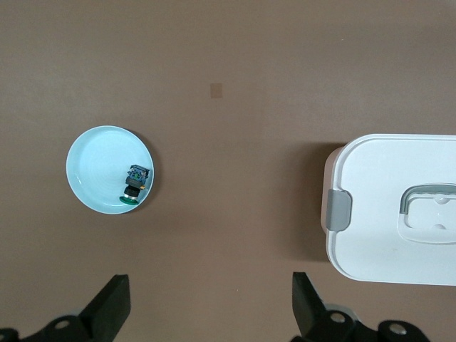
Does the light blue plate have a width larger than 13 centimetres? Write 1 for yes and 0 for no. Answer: 1
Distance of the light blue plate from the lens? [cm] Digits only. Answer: 58.2
